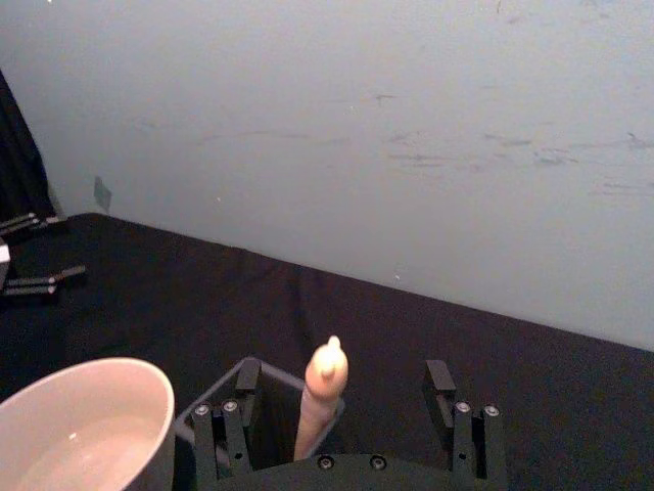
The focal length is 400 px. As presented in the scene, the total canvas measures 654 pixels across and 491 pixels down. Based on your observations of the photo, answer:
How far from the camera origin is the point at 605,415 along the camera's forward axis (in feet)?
1.01

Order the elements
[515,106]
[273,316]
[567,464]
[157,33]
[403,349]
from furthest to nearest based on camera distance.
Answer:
[157,33], [273,316], [403,349], [515,106], [567,464]

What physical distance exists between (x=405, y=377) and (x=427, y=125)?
23.8cm

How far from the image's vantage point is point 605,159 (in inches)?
12.74

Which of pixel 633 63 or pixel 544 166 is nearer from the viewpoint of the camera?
pixel 633 63

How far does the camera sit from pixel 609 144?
31.8cm

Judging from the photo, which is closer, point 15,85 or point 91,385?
point 91,385

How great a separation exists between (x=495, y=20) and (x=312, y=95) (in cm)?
19.4

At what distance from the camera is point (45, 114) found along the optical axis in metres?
0.76

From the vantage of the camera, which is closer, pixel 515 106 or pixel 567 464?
pixel 567 464

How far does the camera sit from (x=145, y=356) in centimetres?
41.5

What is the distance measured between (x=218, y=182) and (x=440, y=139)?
332 mm

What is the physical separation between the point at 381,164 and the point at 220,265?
27.4cm

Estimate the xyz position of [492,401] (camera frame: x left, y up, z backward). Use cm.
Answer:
(-13.8, -12.8, -32.8)

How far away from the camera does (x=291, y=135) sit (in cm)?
47.9

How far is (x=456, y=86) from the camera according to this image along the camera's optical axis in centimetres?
36.0

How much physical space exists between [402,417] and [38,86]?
838 millimetres

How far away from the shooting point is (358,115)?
42.3cm

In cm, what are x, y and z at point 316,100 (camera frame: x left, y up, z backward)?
(0.9, 15.9, -44.2)

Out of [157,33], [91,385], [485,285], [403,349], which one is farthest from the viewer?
[157,33]

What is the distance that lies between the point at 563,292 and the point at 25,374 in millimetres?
542

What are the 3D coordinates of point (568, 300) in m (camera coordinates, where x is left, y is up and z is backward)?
(-0.237, -0.053, -0.388)

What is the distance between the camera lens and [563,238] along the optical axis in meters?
0.37
